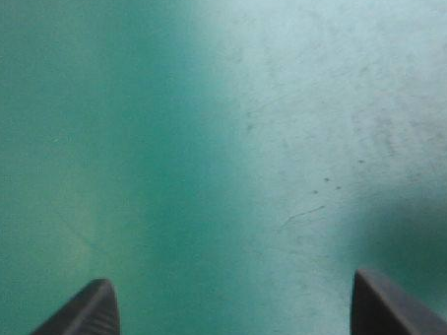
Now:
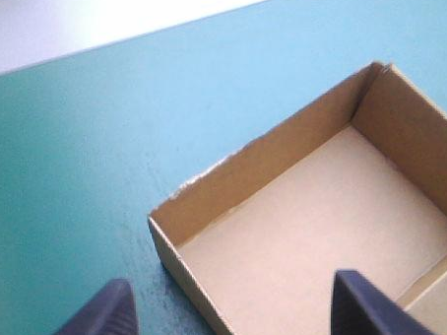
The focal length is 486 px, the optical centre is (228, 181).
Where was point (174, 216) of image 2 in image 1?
out of view
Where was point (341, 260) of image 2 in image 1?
out of view
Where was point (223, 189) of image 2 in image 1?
out of view
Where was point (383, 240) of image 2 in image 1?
out of view
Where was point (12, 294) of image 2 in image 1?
[201, 61]
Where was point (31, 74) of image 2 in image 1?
out of view
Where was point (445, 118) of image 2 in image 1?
out of view
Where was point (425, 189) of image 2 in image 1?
out of view
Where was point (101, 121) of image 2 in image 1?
out of view
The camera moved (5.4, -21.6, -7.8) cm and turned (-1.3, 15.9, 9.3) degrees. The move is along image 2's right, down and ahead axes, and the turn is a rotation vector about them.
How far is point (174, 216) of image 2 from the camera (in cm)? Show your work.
In image 1: out of view, so can't triangulate
Depth by eye ≈ 43.6 cm
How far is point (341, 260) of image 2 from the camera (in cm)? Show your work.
In image 1: out of view, so can't triangulate
Depth by eye ≈ 50.9 cm
